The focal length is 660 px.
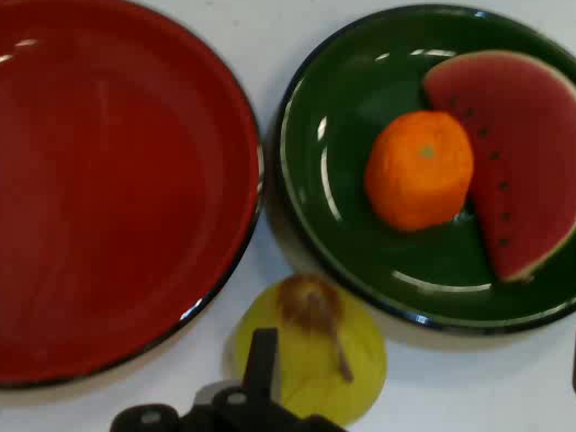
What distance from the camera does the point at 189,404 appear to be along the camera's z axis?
1.160 ft

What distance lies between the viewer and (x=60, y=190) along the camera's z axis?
396 mm

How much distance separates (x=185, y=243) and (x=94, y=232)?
0.052 meters

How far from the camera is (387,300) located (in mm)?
357

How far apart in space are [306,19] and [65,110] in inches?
6.90

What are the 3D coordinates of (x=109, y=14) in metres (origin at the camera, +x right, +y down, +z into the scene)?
(-0.110, -0.124, 0.416)

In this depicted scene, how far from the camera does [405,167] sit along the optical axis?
0.371m

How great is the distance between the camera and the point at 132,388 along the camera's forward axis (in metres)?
0.354

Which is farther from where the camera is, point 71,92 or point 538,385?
point 71,92

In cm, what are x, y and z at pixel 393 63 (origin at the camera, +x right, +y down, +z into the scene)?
(7.1, -10.4, 45.1)

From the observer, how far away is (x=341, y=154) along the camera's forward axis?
42.4cm

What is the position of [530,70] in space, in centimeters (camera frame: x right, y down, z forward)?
(14.7, -8.8, 40.3)

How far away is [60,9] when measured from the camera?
1.362 ft

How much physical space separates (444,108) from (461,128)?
5.1 centimetres

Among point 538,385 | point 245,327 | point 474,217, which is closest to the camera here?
point 245,327

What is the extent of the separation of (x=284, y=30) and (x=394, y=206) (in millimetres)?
163

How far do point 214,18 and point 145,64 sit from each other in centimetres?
7.1

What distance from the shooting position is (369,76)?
1.462 ft

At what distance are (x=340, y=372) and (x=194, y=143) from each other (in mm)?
181

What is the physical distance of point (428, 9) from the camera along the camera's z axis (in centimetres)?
44.5

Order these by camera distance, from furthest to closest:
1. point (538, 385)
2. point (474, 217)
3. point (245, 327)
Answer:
point (474, 217), point (538, 385), point (245, 327)

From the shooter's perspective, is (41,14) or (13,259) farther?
(41,14)

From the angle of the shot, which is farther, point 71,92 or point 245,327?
point 71,92
